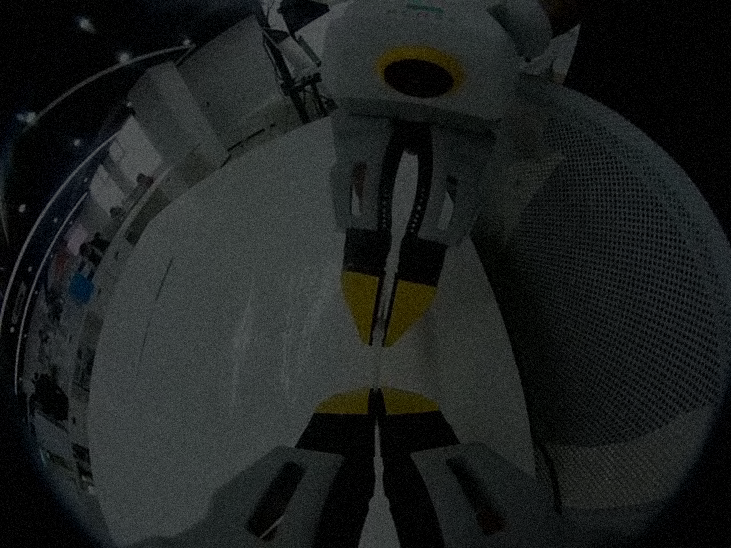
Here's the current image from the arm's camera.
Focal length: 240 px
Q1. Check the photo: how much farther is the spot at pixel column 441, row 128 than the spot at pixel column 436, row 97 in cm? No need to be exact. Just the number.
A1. 3

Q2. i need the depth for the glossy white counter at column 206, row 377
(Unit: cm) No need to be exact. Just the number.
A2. 23

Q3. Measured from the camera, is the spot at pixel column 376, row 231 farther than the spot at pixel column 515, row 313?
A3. Nope.

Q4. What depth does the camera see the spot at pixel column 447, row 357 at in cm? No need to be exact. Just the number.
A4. 18

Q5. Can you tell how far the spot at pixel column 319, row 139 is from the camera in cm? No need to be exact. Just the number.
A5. 52

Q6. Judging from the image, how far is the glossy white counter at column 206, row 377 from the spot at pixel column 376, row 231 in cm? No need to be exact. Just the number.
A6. 28

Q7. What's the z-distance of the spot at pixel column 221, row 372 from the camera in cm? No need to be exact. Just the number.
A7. 23

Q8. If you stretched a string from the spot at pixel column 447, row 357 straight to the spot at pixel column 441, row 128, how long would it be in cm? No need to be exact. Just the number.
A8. 16

